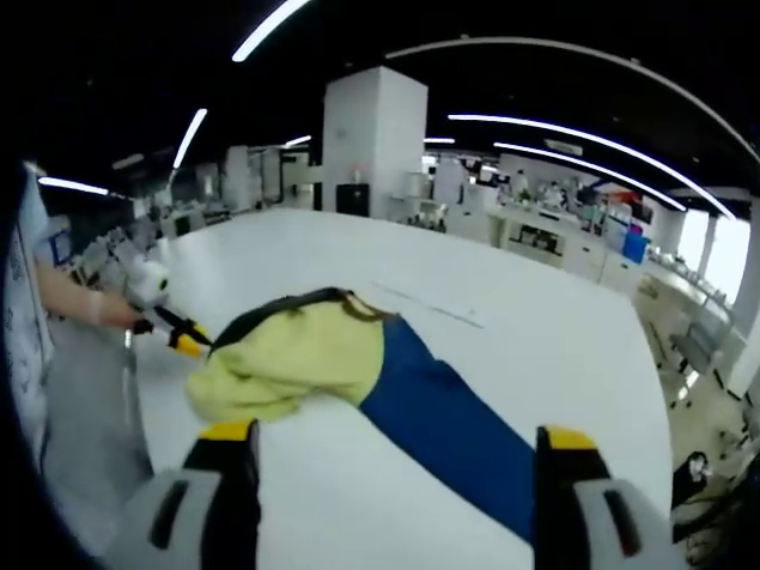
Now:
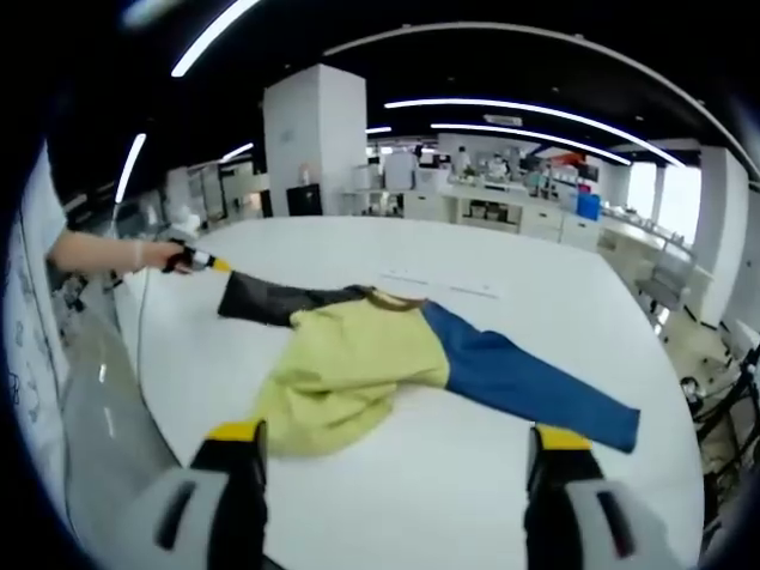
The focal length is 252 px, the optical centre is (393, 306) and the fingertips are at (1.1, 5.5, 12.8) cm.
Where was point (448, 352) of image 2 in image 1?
[383, 372]
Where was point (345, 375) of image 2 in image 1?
[274, 367]
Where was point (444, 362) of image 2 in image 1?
[372, 381]
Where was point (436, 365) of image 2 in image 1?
[361, 382]
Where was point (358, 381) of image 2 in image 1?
[281, 376]
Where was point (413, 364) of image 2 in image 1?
[339, 375]
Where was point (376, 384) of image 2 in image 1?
[295, 384]
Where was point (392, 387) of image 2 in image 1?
[306, 390]
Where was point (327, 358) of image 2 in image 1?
[267, 349]
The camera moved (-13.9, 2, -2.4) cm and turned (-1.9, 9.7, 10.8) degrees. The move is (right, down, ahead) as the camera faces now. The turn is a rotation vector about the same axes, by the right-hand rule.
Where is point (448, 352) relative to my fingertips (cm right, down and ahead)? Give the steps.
In image 1: (383, 372)
Lens distortion: small
With the camera's turn undone = (383, 372) rotated by (1.9, -9.7, -10.8) degrees = (352, 369)
Parallax in x = 352 - 448 = -96 px
Pixels from centre = 352 - 393 = -41 px
Depth = (focal length × move right - pixels from centre × move ahead) / parallax = (252 × (-13.9) - (-41) × (-2.4)) / (-96) = (-3502.8 - 98.4) / (-96) = -3601.2 / (-96) = 37.5 cm
Right of the camera ≈ 8.3 cm
Down from the camera ≈ 7.0 cm
From the fingertips = (right, down, depth) - fingertips = (8.3, 7.0, 37.5) - (1.1, 5.5, 12.8) = (7.2, 1.5, 24.7) cm
Is that point where the fingertips would close? no
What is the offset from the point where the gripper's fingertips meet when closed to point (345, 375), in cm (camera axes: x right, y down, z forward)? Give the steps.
In image 1: (274, 367)
Lens distortion: too large to triangulate
Estimated depth ≈ 29.5 cm
Right of the camera ≈ -5.9 cm
Down from the camera ≈ 8.4 cm
From the fingertips = (right, down, depth) - fingertips = (-5.9, 8.4, 29.5) - (1.1, 5.5, 12.8) = (-7.0, 2.9, 16.7) cm
Is that point where the fingertips would close? no
